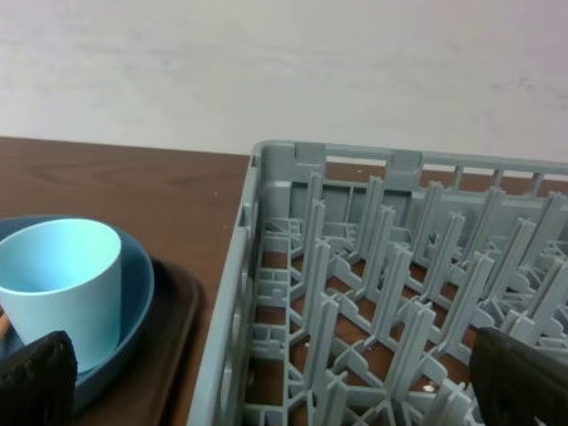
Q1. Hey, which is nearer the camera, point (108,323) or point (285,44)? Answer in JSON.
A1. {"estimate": "point (108,323)"}

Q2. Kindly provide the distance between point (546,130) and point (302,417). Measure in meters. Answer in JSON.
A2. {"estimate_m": 0.553}

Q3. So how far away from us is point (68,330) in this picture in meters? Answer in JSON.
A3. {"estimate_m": 0.229}

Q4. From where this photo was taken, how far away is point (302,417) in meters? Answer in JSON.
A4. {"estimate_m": 0.250}

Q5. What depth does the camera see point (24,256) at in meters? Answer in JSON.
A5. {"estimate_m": 0.255}

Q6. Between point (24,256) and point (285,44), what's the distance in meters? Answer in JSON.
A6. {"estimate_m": 0.416}

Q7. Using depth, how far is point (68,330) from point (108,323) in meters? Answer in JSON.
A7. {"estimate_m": 0.027}

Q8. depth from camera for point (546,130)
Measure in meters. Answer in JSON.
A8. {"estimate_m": 0.593}

